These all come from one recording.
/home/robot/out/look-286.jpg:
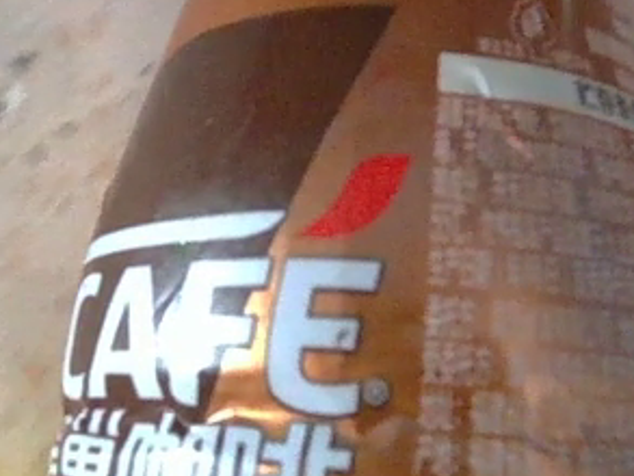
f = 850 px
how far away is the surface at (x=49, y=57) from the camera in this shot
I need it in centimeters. 10.8 cm
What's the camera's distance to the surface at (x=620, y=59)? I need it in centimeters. 6.5 cm
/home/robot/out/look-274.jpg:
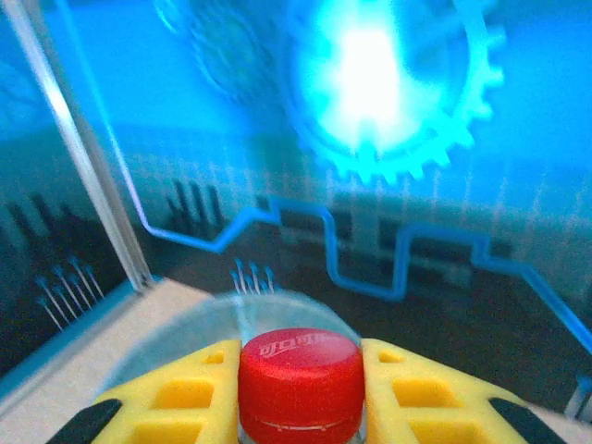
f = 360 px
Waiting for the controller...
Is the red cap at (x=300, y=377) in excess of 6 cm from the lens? Yes
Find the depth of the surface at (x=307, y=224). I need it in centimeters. 60.0 cm
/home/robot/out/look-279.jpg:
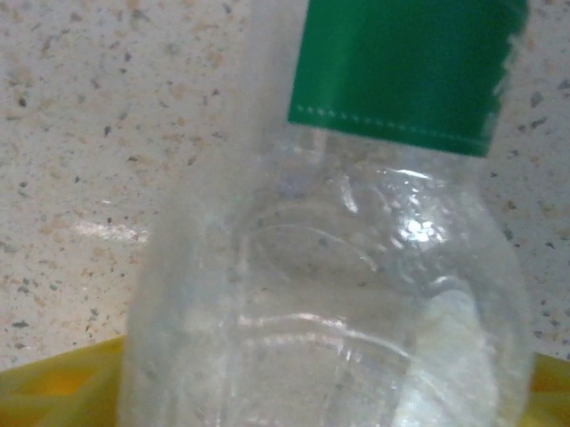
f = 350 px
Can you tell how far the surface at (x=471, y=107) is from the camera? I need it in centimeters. 7.3 cm
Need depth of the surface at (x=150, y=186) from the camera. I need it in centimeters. 9.2 cm
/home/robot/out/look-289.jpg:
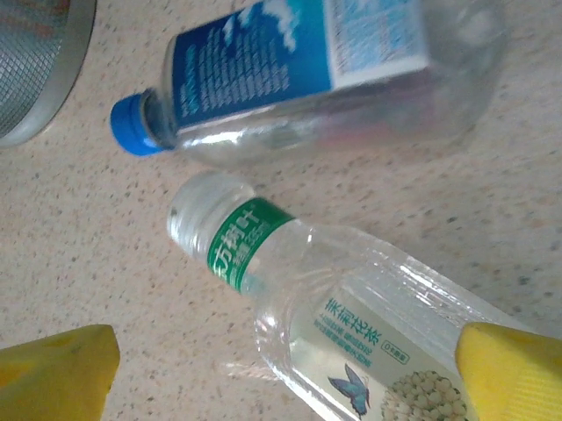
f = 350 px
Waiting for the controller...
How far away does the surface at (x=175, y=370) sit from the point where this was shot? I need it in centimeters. 20.5 cm
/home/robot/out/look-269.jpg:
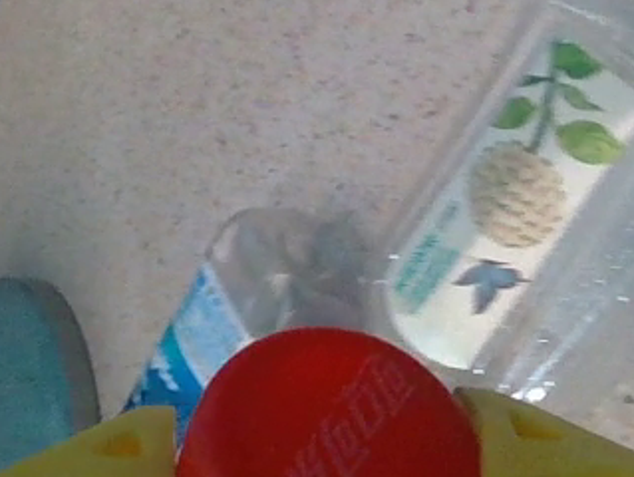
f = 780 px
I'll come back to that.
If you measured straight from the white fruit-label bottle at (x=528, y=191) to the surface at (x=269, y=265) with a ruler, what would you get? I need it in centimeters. 10.6 cm
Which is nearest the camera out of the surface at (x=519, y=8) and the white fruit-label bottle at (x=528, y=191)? The white fruit-label bottle at (x=528, y=191)
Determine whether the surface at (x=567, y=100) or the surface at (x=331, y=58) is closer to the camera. The surface at (x=567, y=100)
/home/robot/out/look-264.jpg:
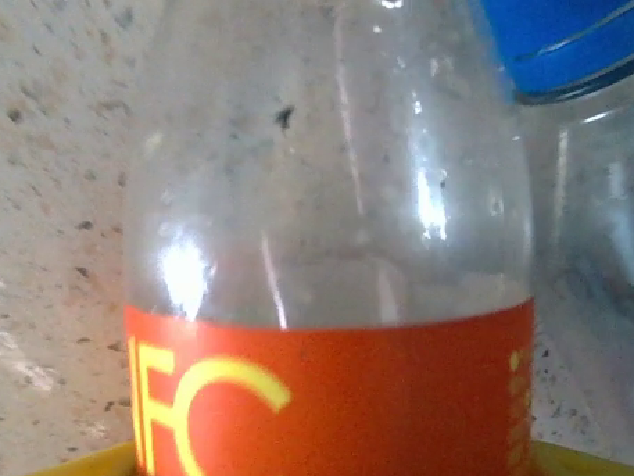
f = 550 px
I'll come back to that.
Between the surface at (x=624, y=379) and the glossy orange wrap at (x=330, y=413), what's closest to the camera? The glossy orange wrap at (x=330, y=413)
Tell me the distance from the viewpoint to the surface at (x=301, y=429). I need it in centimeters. 5.8 cm
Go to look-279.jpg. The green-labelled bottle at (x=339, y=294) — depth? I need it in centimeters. 9.8 cm
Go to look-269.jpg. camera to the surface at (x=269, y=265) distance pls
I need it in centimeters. 24.5 cm
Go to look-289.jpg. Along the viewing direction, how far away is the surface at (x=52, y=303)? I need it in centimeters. 25.4 cm
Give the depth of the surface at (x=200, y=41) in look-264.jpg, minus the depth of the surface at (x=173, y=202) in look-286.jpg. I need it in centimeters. 3.1 cm
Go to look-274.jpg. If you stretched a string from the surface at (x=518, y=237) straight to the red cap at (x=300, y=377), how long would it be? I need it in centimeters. 46.0 cm
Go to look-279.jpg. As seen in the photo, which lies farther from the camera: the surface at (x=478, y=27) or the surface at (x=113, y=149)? The surface at (x=113, y=149)
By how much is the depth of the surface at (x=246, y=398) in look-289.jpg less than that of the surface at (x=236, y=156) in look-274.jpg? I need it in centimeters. 41.4 cm
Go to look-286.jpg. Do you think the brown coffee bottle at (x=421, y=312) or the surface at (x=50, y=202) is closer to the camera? The brown coffee bottle at (x=421, y=312)
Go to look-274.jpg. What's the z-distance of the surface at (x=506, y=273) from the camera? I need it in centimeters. 47.4 cm
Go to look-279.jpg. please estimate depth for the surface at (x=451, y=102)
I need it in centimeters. 7.1 cm
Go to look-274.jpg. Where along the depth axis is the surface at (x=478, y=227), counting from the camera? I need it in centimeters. 46.2 cm
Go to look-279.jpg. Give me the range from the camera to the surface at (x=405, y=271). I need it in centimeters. 9.4 cm
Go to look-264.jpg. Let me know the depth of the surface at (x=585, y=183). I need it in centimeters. 11.8 cm
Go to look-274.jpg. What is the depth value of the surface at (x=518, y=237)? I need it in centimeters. 44.3 cm
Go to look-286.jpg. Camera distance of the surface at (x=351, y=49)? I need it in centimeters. 6.2 cm
